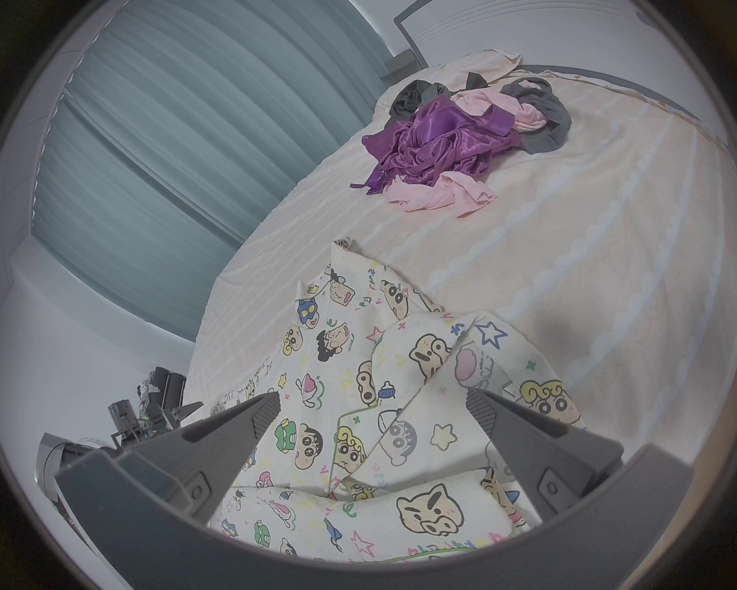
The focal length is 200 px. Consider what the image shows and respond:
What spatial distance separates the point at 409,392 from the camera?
0.170 metres

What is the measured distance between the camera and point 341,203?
47.4cm

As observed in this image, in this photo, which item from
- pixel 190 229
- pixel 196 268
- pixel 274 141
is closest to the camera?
pixel 274 141

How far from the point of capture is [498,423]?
6.1 centimetres

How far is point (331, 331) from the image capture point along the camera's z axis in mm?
268

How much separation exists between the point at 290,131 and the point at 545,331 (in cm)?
153.7

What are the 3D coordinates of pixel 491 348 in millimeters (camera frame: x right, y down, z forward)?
(103, 45, 147)

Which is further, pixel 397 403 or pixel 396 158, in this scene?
pixel 396 158

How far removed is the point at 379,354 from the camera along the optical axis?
0.661 ft

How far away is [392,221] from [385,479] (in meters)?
0.334

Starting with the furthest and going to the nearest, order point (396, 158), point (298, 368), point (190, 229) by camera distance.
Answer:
point (190, 229) → point (396, 158) → point (298, 368)

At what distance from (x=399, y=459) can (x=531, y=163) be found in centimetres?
39.0

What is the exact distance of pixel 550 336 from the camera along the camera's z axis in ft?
0.415

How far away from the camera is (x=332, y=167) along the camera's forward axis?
73.1 cm

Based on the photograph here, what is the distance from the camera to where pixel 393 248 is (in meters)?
0.281

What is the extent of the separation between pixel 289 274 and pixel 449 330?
39.1 cm

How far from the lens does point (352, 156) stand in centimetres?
64.9

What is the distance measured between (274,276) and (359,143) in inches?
26.11

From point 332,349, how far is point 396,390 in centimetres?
10.8

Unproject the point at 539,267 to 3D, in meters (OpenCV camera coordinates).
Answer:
(0.165, -0.027, 0.154)

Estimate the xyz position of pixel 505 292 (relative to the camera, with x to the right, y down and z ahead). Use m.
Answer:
(0.131, -0.003, 0.167)

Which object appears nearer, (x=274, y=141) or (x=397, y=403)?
(x=397, y=403)

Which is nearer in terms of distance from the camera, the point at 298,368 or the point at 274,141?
the point at 298,368
